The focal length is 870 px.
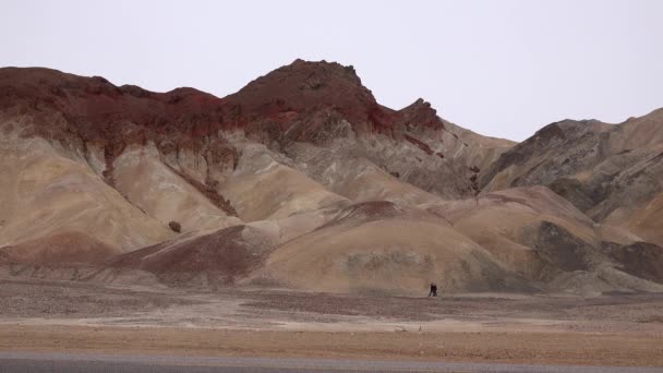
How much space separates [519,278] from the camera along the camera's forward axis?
69.1m

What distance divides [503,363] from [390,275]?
41.5 metres

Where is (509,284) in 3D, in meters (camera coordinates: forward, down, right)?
(67.12, 7.53, 13.75)

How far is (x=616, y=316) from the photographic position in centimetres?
4438

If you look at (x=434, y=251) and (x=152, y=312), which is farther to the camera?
(x=434, y=251)

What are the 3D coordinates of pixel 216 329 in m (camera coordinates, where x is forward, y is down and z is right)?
(33.84, 5.58, -4.47)

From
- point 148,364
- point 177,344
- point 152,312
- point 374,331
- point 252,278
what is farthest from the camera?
point 252,278

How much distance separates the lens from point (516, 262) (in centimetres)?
7350

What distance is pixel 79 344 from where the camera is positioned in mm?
27547

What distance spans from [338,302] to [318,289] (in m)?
10.7

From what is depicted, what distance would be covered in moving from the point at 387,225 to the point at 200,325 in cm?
3837

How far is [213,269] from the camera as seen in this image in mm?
70812

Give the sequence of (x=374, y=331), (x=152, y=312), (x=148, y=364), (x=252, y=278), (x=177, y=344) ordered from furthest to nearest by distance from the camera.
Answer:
(x=252, y=278) > (x=152, y=312) > (x=374, y=331) > (x=177, y=344) > (x=148, y=364)

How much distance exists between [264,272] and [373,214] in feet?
43.5

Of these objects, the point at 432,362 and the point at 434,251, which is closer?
the point at 432,362

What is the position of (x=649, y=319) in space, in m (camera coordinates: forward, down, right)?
(41.66, 6.34, 15.21)

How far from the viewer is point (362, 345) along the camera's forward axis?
28.8 meters

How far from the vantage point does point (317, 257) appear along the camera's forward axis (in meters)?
68.4

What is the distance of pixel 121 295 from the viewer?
5469cm

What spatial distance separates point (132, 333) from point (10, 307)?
13489mm

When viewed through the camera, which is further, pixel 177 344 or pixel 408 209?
pixel 408 209

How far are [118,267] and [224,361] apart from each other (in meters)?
51.1

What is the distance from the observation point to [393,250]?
68.2 meters
